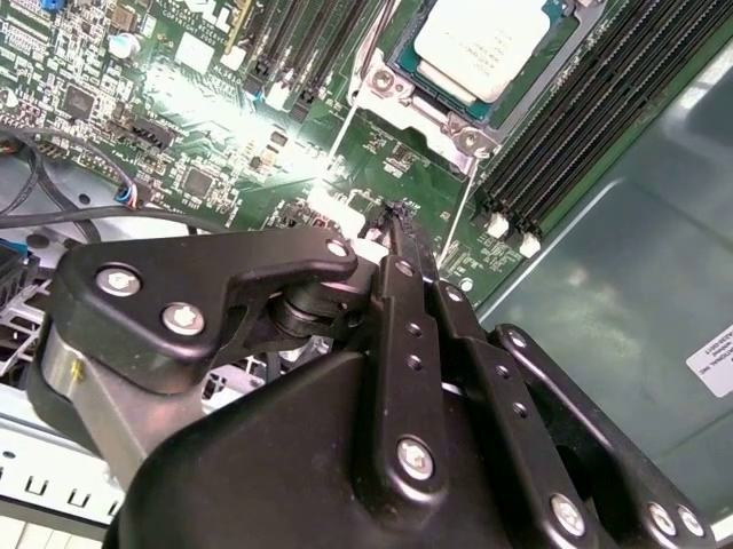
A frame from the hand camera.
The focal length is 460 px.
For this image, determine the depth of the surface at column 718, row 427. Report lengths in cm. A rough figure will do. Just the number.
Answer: 13
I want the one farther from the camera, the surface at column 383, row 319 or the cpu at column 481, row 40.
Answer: cpu at column 481, row 40
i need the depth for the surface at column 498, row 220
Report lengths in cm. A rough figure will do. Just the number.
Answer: 21
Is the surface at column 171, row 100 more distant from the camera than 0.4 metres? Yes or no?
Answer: No
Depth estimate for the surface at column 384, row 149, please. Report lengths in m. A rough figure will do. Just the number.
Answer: 0.21
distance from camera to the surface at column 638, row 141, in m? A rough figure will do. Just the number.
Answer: 0.21
